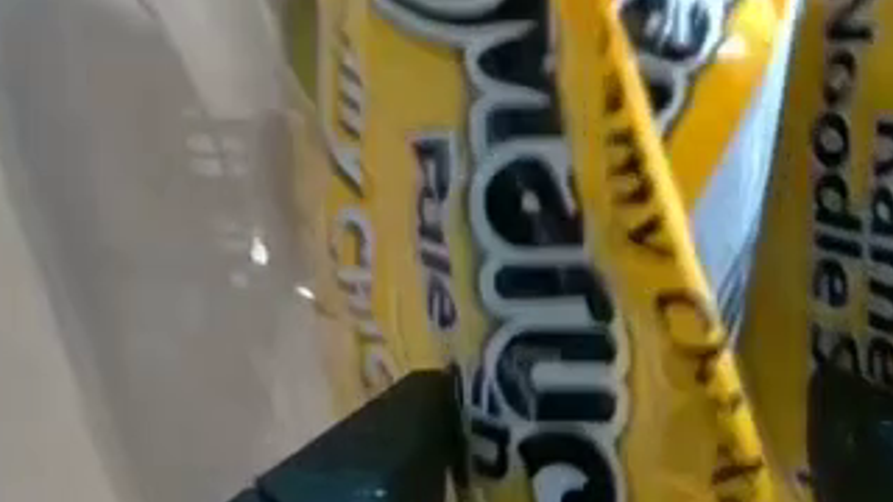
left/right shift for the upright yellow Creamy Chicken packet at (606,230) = left by 0.6 centimetres
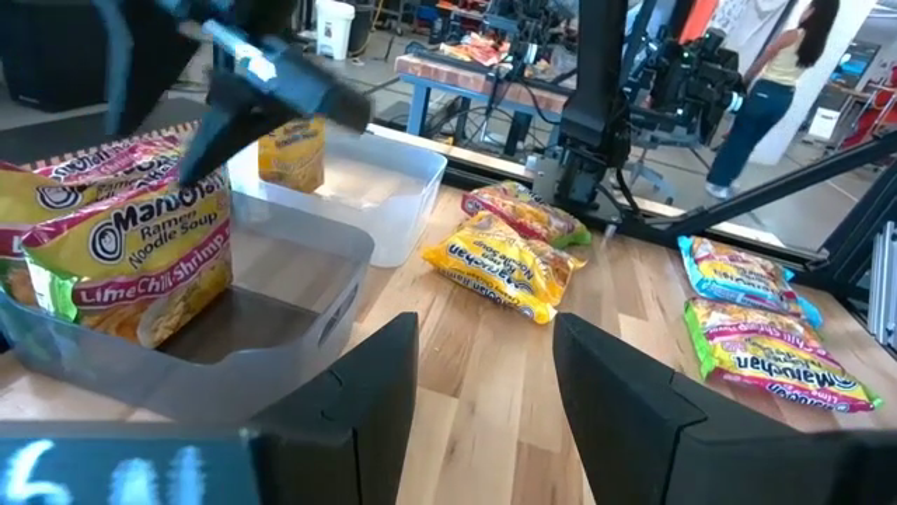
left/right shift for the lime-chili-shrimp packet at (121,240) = left by 19.3 centimetres
